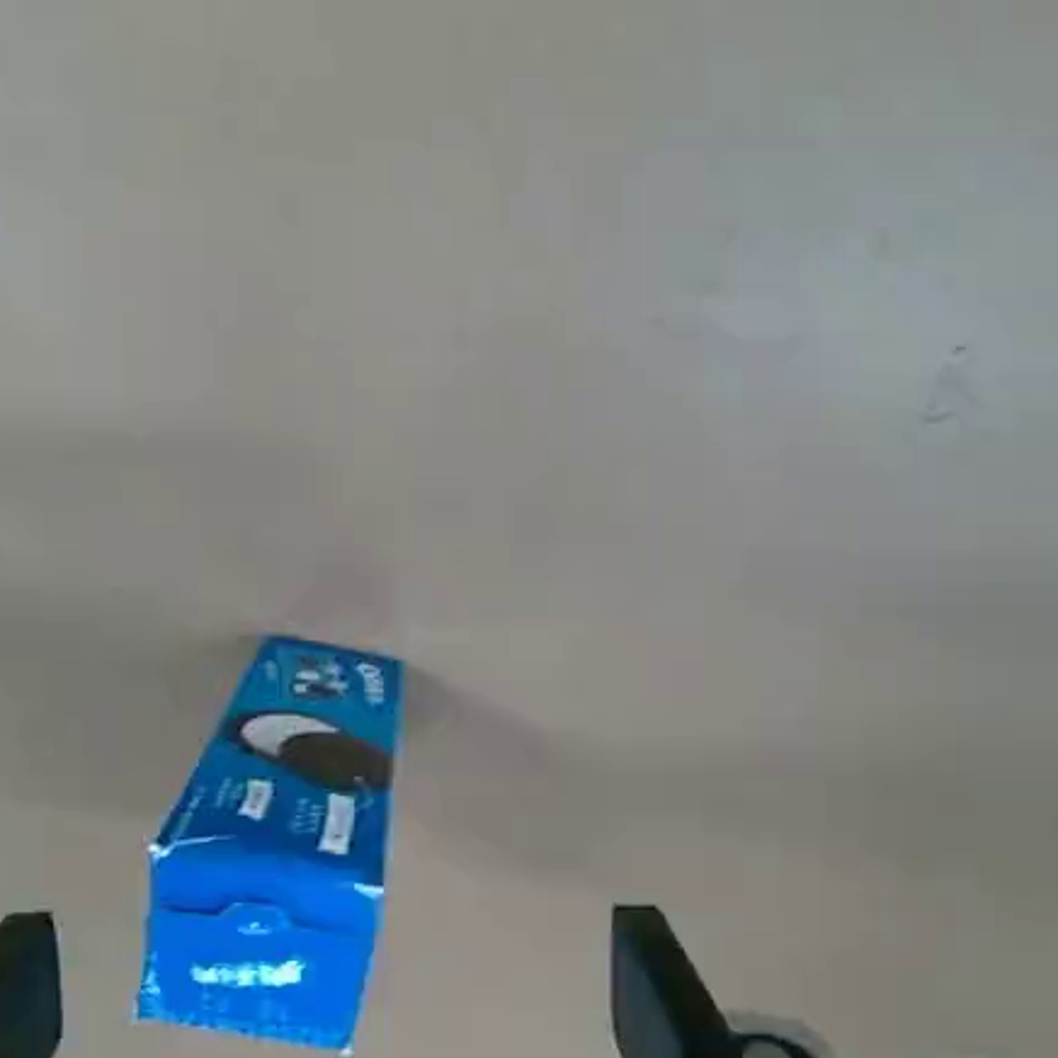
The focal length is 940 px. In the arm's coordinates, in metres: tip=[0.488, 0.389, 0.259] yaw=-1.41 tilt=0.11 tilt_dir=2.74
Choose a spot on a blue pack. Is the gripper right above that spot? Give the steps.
Blue pack: pixel (275, 838)
Going straight down, the gripper lands at: (412, 593)
Offset right in the image ≈ -0.029 m
Offset up in the image ≈ -0.032 m
Image right, in the arm's axes = (cos(yaw), sin(yaw)) = (cos(-1.41), sin(-1.41)) = (0.160, -0.987)
Image up, in the arm's axes = (-sin(yaw), cos(yaw)) = (0.987, 0.160)
Move = offset right * image right + offset up * image up = -0.029 * (0.160, -0.987) + (-0.032) * (0.987, 0.160) = (-0.036, 0.024) m
New position = tip + move = (0.488, 0.389) + (-0.036, 0.024) = (0.452, 0.413) m
Length of the move = sqrt((-0.036)^2 + 0.024^2) = 0.043 m
Lined up (within 0.02 m)? 0.043 >= 0.02, so no
